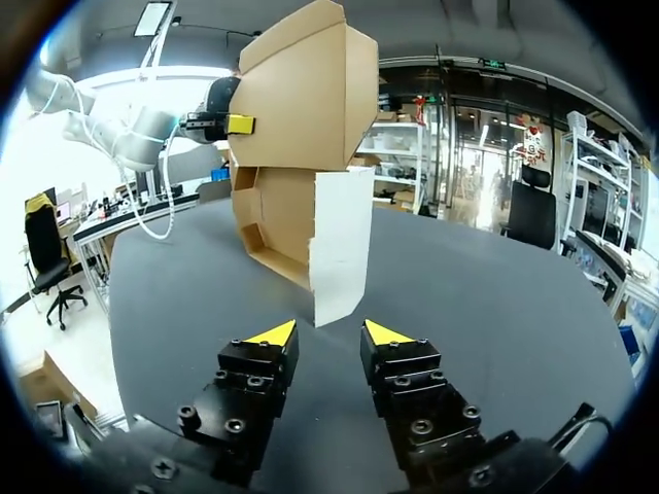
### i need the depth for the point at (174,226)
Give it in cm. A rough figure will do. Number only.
48

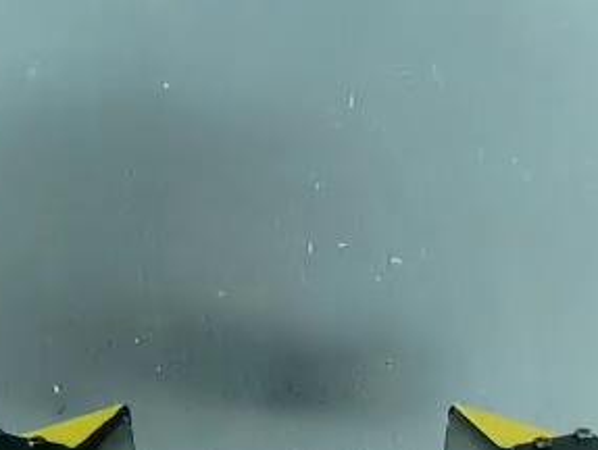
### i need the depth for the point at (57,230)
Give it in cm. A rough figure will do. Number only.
13

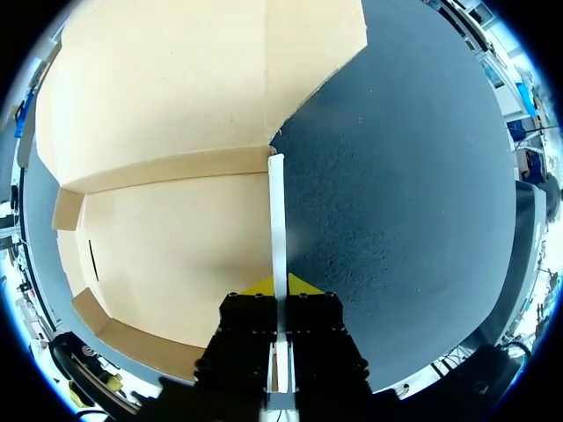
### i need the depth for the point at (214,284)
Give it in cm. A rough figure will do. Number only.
11

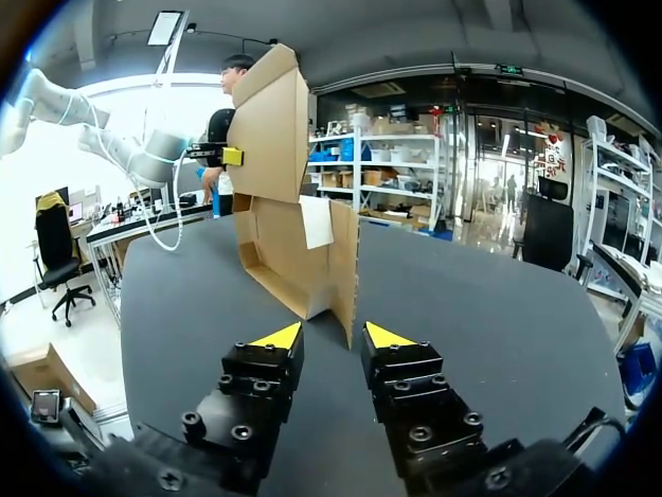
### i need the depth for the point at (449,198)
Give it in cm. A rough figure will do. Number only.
248

